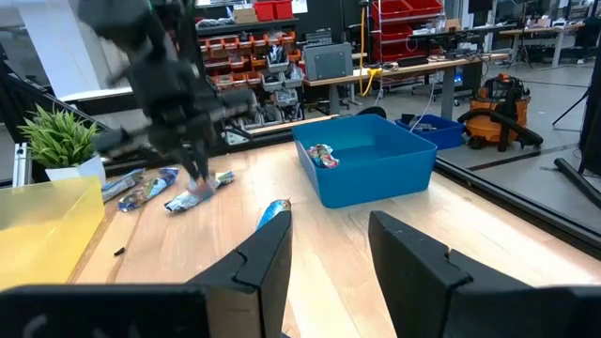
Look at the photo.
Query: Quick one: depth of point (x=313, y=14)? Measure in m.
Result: 3.44m
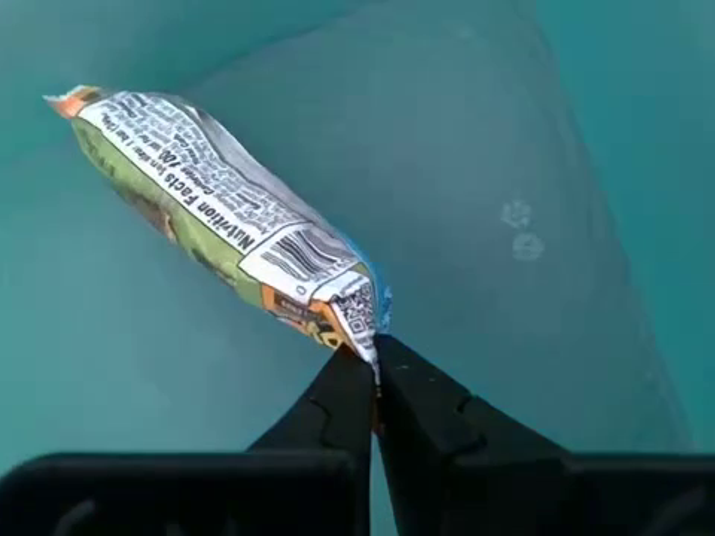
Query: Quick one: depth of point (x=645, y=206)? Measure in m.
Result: 0.14m
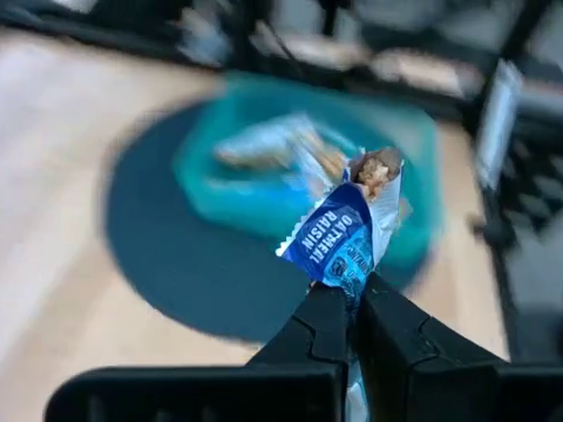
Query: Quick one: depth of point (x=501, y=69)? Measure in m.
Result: 0.46m
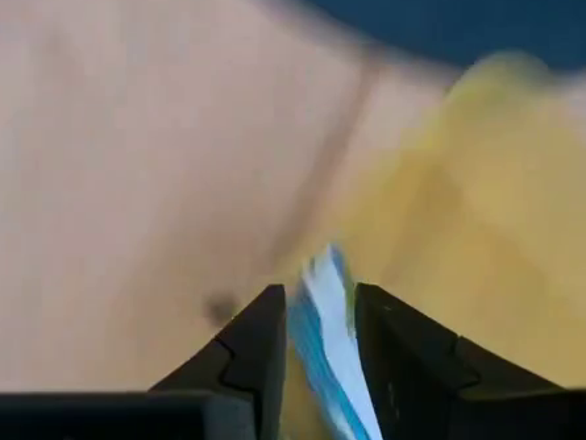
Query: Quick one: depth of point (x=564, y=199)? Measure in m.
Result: 0.20m
